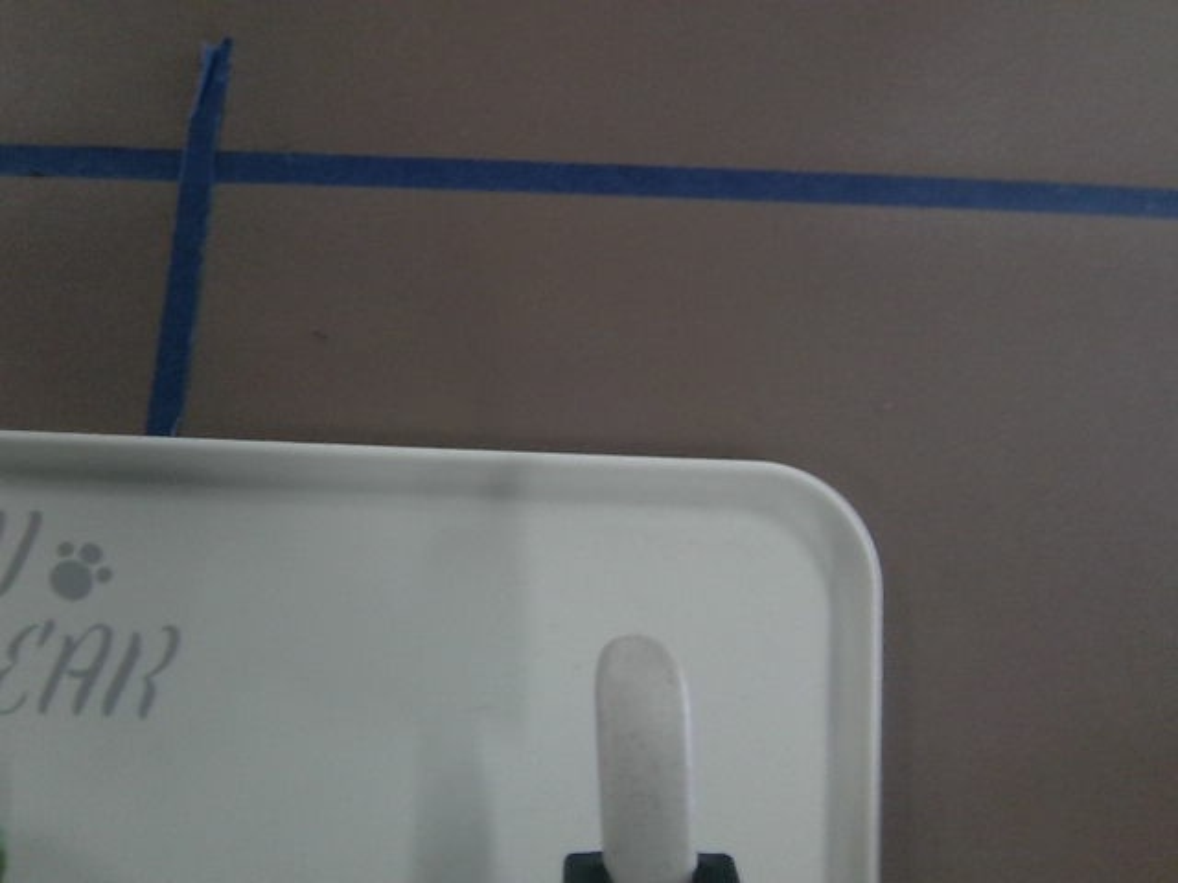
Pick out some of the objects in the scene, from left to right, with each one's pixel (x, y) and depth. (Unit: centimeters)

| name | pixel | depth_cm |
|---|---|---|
| blue tape strip | [87, 162] | 25.3 |
| blue tape strip | [197, 160] | 25.4 |
| white tray | [221, 661] | 22.6 |

